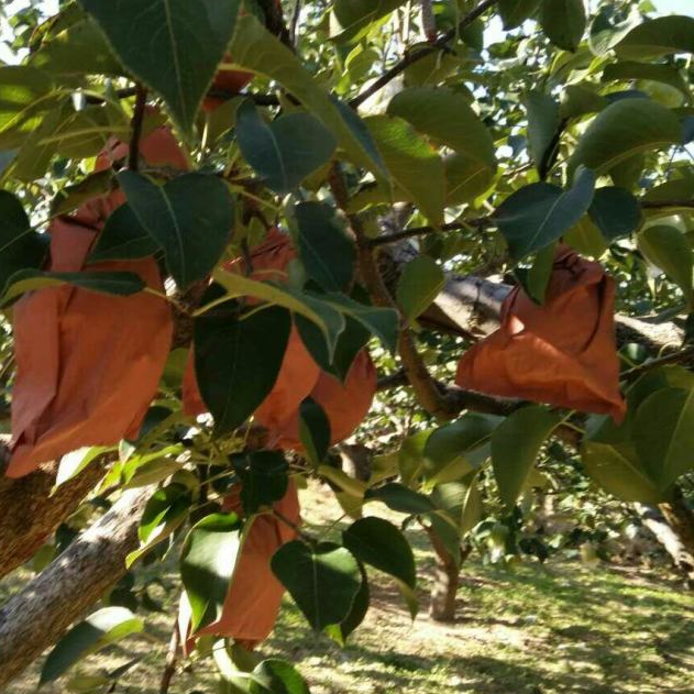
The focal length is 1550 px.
- What depth would a depth sensor at the camera report for the orange fruit bag seen at (84,352)?
A. 89 centimetres
B. 62 centimetres
C. 128 centimetres
- A. 89 centimetres
- Need depth of point (538,317) from the camera.
A. 157 centimetres
B. 107 centimetres
- B. 107 centimetres
- Out of point (591,316) and point (130,355), which is closer in?
A. point (591,316)
B. point (130,355)
- B. point (130,355)
- Give the depth of point (272,140) relative to the camera.
A. 174 centimetres
B. 84 centimetres
- B. 84 centimetres
- How far from the orange fruit bag seen at (84,352) is point (272,140)?
A. 17 centimetres
B. 35 centimetres
- A. 17 centimetres
- Give the 3D distance separating point (130,355) and point (538,317).
A. 15 centimetres
B. 32 centimetres
- B. 32 centimetres
